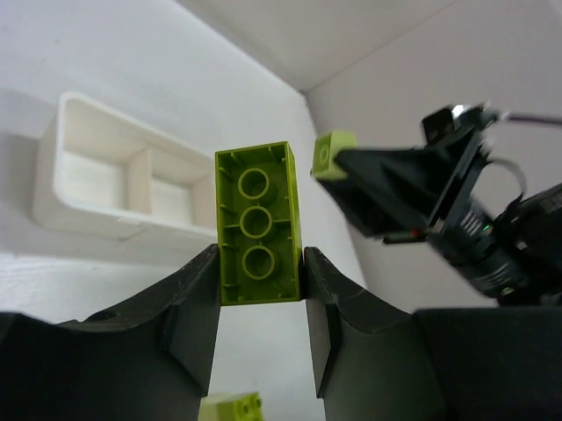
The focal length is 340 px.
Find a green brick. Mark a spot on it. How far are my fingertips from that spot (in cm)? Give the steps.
Where the fingertips would meet: pixel (269, 252), depth ≈ 14.9 cm
Green brick: pixel (258, 225), depth ≈ 14.4 cm
Ahead = object depth - fingertip depth = 14.4 - 14.9 = -0.5 cm
Right of the fingertips ≈ -0.4 cm
Down from the fingertips ≈ -1.2 cm
Distance = √(ahead² + right² + down²) = √((-0.5)² + (-0.4)² + (-1.2)²) = 1.4 cm
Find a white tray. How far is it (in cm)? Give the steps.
Location: (118, 179)
Edge pixels: (119, 239), (140, 122)
Apparent size = √((140 - 119)² + (239 - 122)²) = 119 px
Actual size ≈ 10.6 cm
Distance from the camera = focal length × actual size / apparent size = 340 × 10.6 / 119 = 30.3 cm
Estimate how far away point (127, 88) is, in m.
0.39
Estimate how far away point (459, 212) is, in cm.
26.0
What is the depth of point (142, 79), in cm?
41.8
